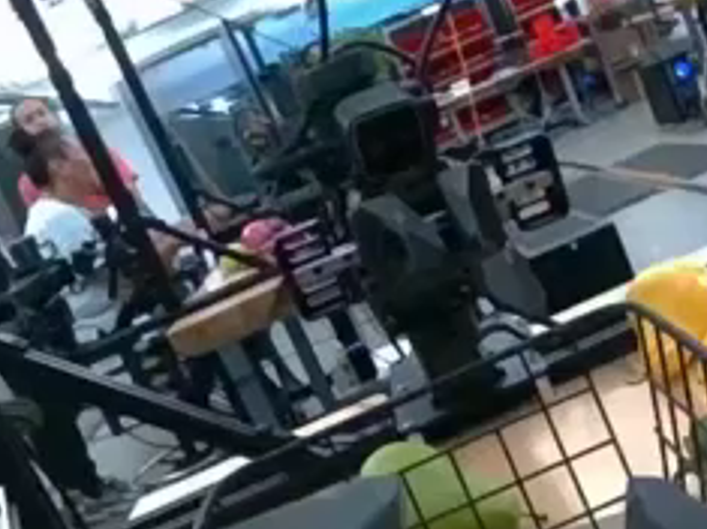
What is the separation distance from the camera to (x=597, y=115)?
5.290 m

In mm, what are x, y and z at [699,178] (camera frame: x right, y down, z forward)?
(1469, -362, 4078)

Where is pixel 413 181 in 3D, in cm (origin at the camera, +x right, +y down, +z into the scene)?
(3.9, -5.0, 61.4)

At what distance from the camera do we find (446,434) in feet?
2.406

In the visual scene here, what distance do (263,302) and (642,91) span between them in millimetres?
3881

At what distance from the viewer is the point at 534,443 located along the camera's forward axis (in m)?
0.647

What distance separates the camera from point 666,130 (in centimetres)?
507.3

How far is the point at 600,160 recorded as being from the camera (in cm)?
487.7

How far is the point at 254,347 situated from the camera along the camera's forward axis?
1934 millimetres

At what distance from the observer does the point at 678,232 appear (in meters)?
3.432

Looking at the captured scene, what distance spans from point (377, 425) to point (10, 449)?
0.278m

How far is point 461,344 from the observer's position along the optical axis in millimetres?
727

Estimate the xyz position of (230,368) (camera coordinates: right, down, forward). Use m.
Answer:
(-0.234, 0.204, 1.920)

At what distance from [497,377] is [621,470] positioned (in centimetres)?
19.4

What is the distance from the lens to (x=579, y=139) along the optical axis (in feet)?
17.382
